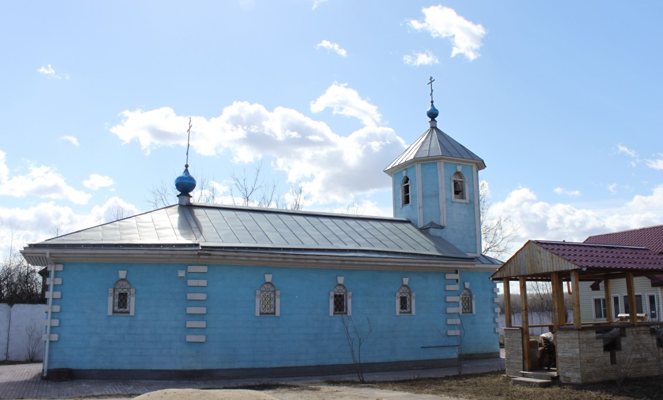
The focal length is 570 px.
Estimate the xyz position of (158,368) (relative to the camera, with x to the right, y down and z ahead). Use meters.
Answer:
(-4.41, 4.28, 14.50)

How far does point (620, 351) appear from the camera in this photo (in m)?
12.9

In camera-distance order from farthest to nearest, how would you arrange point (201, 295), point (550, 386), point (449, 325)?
point (449, 325), point (201, 295), point (550, 386)

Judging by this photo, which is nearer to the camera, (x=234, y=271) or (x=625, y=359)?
(x=625, y=359)

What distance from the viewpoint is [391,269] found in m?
17.8

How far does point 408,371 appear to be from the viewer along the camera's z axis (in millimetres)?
17203

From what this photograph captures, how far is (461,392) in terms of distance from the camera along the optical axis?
12.3 m

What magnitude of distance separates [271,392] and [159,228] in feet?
20.7

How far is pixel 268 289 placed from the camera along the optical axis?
628 inches

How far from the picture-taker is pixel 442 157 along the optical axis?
21625 millimetres

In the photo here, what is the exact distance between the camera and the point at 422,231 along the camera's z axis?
21500 millimetres

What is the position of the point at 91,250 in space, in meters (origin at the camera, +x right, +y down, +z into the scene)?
(-6.15, 1.29, 14.62)

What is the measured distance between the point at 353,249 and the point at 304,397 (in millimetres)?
6439

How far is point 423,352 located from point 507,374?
4059 millimetres

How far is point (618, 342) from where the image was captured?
42.6 feet

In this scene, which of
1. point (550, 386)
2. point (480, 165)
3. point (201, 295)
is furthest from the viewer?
point (480, 165)

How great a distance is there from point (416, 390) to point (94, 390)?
716 centimetres

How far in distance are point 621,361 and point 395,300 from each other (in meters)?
6.61

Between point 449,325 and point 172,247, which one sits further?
point 449,325

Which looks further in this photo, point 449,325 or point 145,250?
point 449,325

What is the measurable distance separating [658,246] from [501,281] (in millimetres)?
12797

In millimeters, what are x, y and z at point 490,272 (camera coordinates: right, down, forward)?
(5655, 2587, 20250)

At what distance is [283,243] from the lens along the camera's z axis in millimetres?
16734
